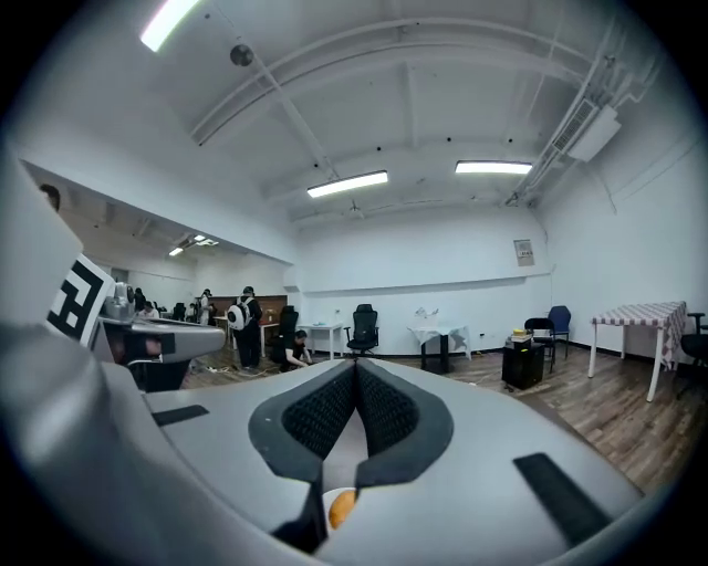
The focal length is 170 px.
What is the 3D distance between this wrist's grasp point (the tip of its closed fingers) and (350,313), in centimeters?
373.7

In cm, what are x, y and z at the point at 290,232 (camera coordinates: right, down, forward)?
(-162.9, -112.2, 395.4)

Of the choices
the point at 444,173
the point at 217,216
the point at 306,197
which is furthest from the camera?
the point at 306,197

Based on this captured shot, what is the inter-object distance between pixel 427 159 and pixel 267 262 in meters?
4.715

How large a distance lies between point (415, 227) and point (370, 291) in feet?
5.734

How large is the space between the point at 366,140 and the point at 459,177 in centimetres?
196.1

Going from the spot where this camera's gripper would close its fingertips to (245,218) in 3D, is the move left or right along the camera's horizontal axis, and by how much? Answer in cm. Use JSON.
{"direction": "left", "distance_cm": 202.3}

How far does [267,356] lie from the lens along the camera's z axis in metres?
3.473

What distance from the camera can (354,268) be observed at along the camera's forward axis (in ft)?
12.560

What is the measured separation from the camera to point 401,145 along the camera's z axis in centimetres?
224.6

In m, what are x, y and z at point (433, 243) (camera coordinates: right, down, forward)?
(1.646, -0.727, 3.375)

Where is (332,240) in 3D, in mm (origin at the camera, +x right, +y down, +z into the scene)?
(-582, -925, 4082)

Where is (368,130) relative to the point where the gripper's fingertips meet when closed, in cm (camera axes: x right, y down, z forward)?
(19.9, -223.1, 191.8)

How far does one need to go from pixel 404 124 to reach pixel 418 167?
0.917 meters

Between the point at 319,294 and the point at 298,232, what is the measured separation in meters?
1.743

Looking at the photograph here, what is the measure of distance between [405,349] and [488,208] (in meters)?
3.650

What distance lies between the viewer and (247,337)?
2.790 m

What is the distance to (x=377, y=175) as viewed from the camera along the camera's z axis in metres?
2.168

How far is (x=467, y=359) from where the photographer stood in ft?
8.800

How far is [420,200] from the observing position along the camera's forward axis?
3258 millimetres

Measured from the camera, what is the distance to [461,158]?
7.559 feet

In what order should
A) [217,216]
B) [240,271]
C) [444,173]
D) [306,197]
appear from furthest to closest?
[240,271], [306,197], [444,173], [217,216]

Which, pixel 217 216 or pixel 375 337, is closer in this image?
pixel 217 216

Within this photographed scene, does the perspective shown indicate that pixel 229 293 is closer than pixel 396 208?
No

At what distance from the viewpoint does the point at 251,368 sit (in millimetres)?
2726

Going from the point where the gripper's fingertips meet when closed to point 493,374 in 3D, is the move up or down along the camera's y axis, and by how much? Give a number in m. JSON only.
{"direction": "down", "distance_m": 1.412}

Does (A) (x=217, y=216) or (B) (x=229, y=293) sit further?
(B) (x=229, y=293)
